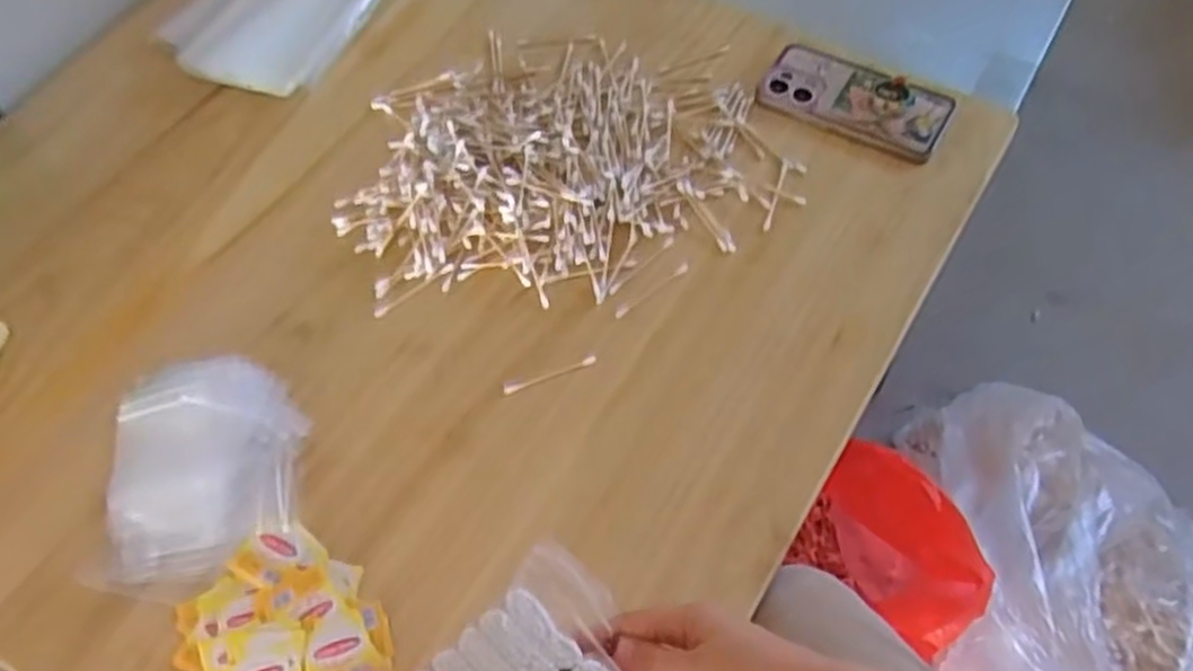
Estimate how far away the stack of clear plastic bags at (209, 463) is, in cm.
61.4
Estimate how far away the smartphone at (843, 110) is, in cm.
76.8
